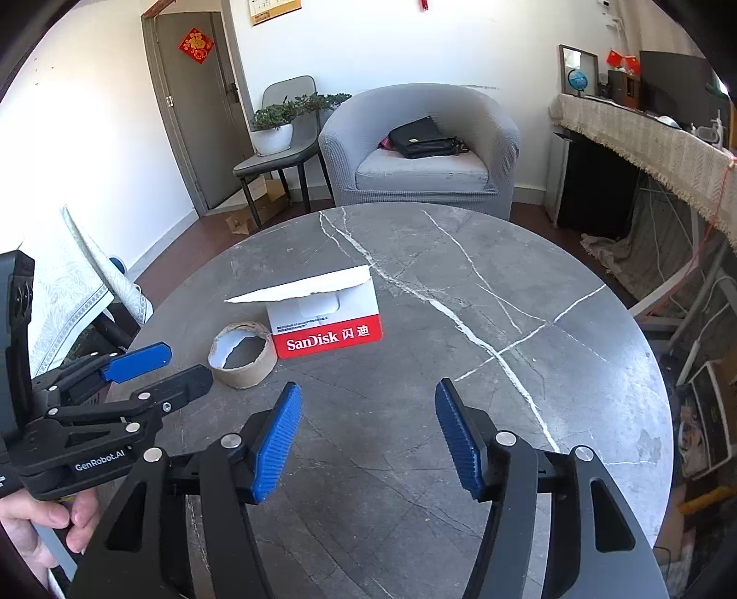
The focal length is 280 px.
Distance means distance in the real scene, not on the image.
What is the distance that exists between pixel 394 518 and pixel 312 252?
0.246 metres

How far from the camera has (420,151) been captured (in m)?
0.965

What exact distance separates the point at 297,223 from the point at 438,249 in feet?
0.600

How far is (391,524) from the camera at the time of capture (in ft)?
0.353

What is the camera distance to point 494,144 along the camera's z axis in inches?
29.51

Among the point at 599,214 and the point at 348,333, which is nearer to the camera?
the point at 348,333

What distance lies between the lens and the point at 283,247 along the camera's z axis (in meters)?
0.299

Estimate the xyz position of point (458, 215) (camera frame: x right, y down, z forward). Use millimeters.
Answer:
(104, -109, 300)

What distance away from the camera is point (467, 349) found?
17.4cm

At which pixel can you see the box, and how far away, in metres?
[324,317], 0.188 metres

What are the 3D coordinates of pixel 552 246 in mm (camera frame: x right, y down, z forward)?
(189, -66, 240)

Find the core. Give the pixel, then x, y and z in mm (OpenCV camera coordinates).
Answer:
(241, 352), at (-96, 32, 200)

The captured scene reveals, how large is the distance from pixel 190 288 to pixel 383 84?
4.738ft

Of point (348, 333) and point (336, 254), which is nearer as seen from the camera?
point (348, 333)

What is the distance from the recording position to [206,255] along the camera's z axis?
4.809 ft

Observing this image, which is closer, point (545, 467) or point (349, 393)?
point (545, 467)

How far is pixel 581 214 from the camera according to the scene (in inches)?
41.62

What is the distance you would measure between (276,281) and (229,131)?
2676 millimetres

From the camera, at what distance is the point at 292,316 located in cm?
18.7
